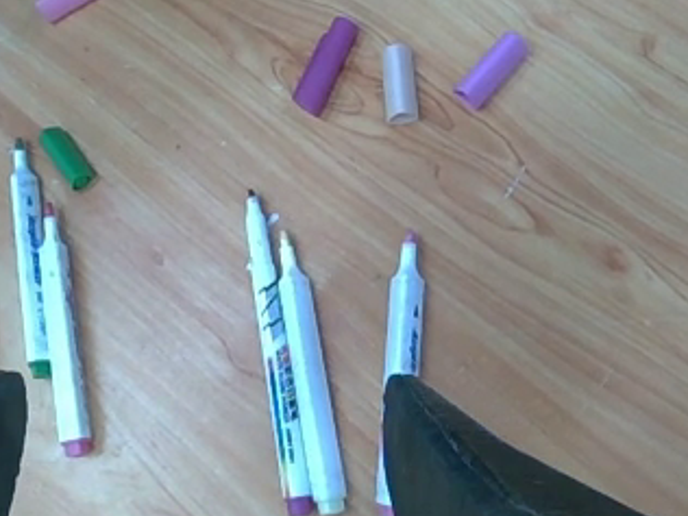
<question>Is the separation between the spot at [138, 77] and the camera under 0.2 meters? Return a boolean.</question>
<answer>false</answer>
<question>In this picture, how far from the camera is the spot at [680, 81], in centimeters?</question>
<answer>34 centimeters</answer>
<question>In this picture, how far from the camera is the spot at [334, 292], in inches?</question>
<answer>14 inches</answer>
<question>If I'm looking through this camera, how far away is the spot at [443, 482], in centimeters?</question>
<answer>11 centimeters</answer>
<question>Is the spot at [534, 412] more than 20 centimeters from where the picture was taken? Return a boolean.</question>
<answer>true</answer>
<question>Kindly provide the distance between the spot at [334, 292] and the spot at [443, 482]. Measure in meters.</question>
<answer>0.24 meters</answer>
